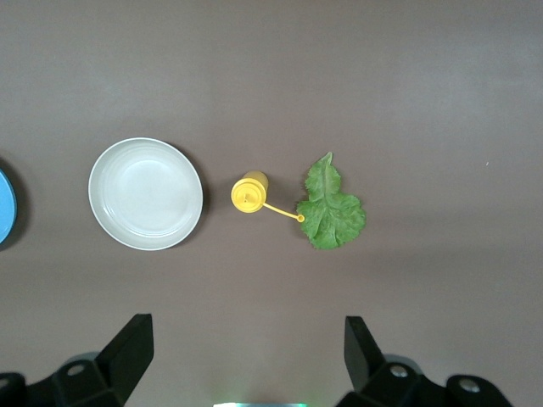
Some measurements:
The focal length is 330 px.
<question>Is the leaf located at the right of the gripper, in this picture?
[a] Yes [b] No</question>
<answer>[a] Yes</answer>
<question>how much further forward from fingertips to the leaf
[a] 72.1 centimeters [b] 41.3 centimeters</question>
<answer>[b] 41.3 centimeters</answer>
